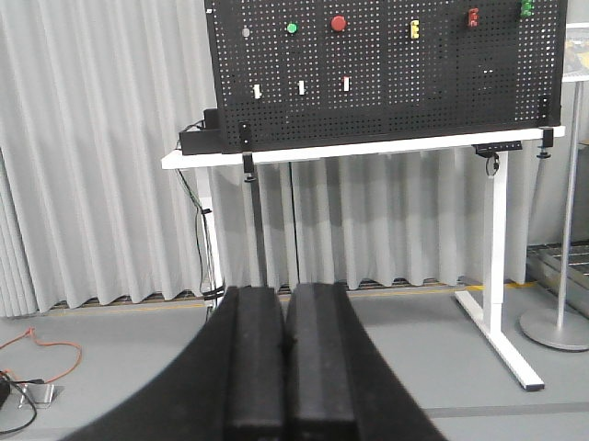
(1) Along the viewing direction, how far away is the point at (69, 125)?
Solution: 201 cm.
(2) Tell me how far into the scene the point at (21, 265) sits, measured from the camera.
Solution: 213 cm.
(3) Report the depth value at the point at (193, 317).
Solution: 206 cm.
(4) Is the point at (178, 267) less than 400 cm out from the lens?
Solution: Yes.
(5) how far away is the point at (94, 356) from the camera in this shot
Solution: 183 cm.
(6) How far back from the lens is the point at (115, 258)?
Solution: 224 cm.
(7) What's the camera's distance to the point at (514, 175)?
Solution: 205 cm.
